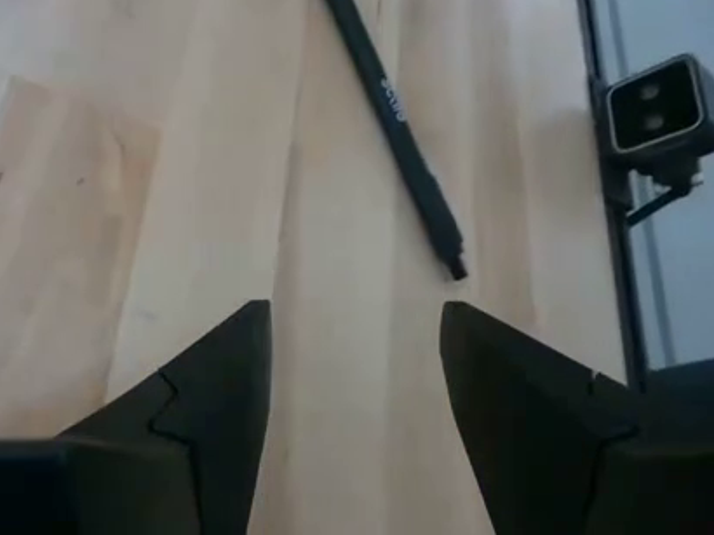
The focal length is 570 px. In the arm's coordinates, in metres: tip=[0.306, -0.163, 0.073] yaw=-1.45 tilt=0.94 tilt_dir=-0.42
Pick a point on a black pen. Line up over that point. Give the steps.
Black pen: pixel (420, 183)
Where the gripper would land: (210, 373)
Gap right in the picture ≈ 0.077 m
Gap up in the picture ≈ 0.077 m
Picture right, in the arm's axes = (cos(yaw), sin(yaw)) = (cos(-1.45), sin(-1.45)) = (0.121, -0.993)
Picture up, in the arm's axes = (-sin(yaw), cos(yaw)) = (0.993, 0.121)
Move = gap right × picture right + gap up × picture up = 0.077 × (0.121, -0.993) + 0.077 × (0.993, 0.121) = (0.086, -0.067) m
Goal = tip + move = (0.306, -0.163) + (0.086, -0.067) = (0.392, -0.230) m
Length of the move = √(0.086² + (-0.067)²) = 0.109 m
Lined up before moving (within 0.02 m)? 0.109 ≥ 0.02, so no
